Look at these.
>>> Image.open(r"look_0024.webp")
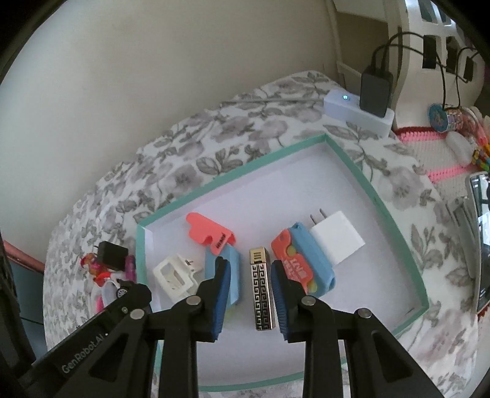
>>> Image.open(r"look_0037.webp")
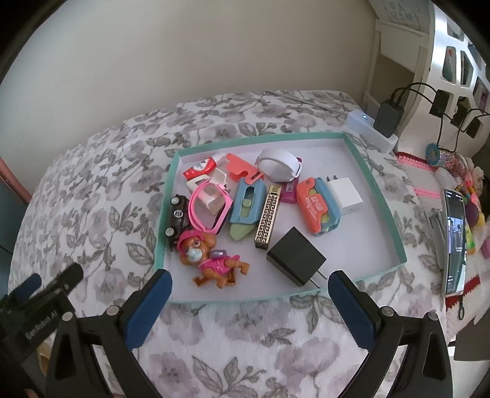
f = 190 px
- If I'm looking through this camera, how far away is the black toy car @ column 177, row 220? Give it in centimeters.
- about 21 cm
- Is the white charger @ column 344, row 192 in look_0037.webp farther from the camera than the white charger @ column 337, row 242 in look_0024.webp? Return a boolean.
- true
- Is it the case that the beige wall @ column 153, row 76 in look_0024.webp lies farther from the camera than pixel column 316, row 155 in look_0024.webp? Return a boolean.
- true
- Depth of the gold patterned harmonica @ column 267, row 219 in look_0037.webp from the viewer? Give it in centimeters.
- about 21 cm
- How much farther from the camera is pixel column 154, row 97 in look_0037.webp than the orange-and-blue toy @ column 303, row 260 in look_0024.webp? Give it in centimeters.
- 29 cm
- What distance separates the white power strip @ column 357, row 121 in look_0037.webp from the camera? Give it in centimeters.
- about 30 cm
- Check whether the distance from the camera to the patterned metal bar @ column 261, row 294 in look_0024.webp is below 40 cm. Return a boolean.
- true
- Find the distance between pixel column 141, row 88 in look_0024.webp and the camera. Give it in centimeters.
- about 32 cm
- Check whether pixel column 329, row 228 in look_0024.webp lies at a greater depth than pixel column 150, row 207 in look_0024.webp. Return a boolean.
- false
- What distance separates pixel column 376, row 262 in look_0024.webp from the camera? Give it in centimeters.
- about 15 cm
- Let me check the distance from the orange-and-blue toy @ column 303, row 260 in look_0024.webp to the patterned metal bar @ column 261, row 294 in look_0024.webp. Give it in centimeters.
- about 5 cm
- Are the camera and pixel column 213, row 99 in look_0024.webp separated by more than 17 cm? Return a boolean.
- true
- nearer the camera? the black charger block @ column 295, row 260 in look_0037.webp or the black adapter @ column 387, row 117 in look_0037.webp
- the black charger block
